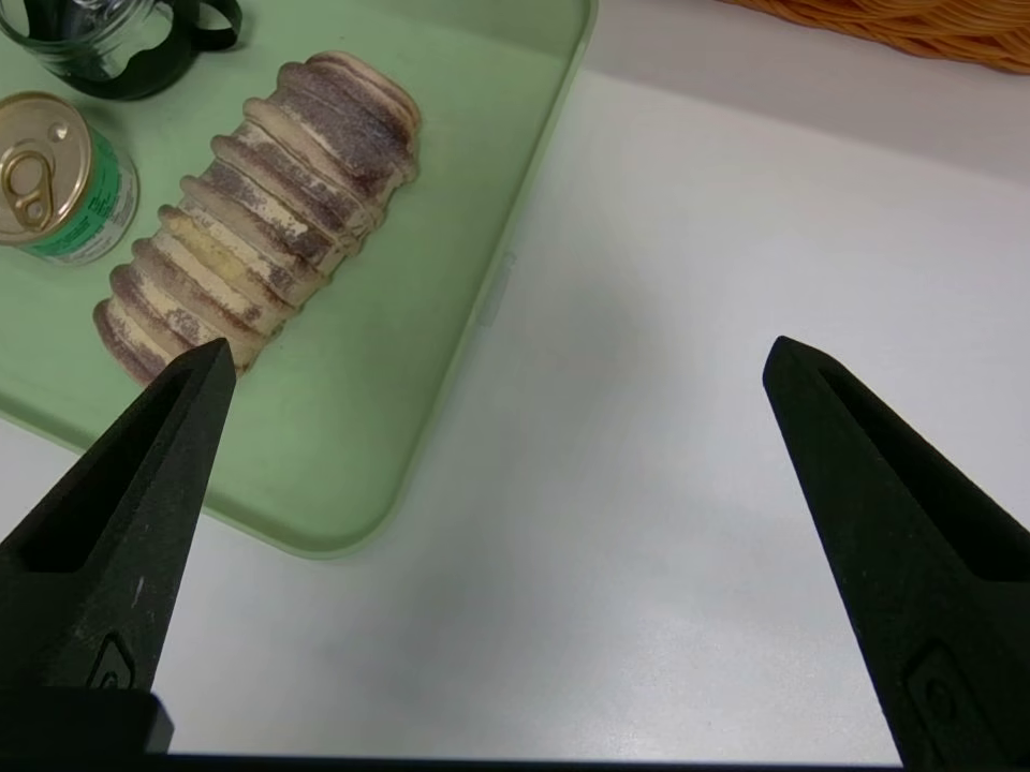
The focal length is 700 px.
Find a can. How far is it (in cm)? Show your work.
Location: (42, 178)
Edge pixels: (21, 249), (71, 105)
Apparent size = √((71 - 21)² + (249 - 105)²) = 152 px
Real size ≈ 6.3 cm
Distance from the camera = focal length × real size / apparent size = 700 × 6.3 / 152 = 29.0 cm
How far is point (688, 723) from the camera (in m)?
0.243
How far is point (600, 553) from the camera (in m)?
0.257
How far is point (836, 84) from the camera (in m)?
0.269
